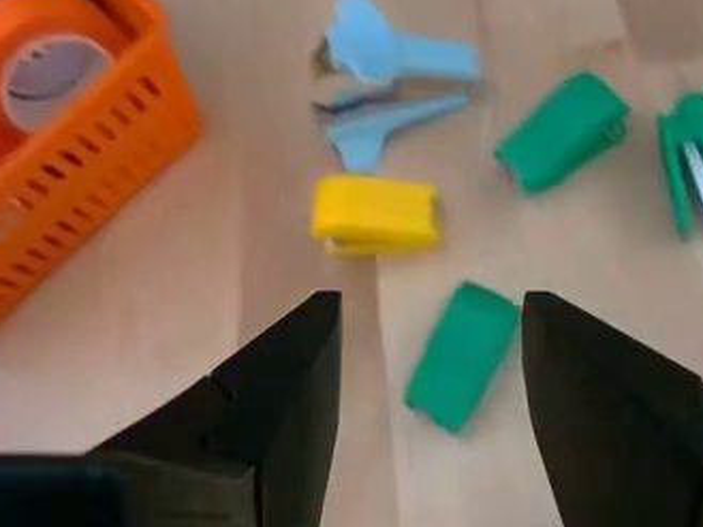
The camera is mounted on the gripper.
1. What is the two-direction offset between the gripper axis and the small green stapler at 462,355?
0.6 inches right; 1.8 inches down
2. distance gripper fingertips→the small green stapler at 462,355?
3.0 inches
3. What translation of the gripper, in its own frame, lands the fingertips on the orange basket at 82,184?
4.3 inches left; 0.8 inches down; 5.1 inches forward
